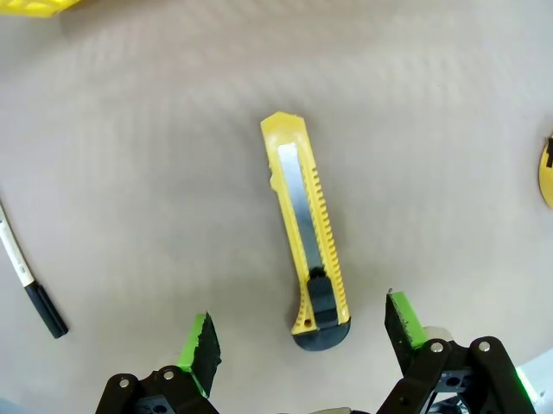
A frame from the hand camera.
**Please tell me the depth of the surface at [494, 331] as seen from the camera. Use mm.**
196

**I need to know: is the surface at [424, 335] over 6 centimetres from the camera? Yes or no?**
Yes.

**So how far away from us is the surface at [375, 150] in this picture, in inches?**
6.4

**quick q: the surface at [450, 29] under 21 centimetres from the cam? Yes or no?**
Yes.

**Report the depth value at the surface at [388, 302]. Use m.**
0.125

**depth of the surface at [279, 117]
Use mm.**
154

